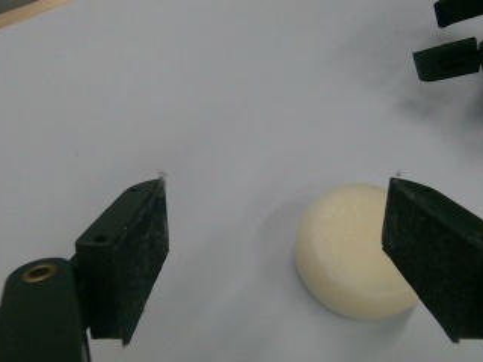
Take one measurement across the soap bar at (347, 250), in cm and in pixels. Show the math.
Physical size ≈ 6.2 cm
Opposite edges: (330, 192), (368, 319)
Size in the image = √((368 − 330)² + (319 − 192)²) = 133 px
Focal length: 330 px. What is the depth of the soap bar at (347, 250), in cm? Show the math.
Distance = focal length × physical size ÷ size in the image = 330 × 6.2 ÷ 133 = 15.4 cm
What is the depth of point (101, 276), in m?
0.07
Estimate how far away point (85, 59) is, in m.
0.29
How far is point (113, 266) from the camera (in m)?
0.07
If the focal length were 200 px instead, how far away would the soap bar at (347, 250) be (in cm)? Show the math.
Distance = focal length × physical size ÷ size in the image = 200 × 6.2 ÷ 133 = 9.3 cm
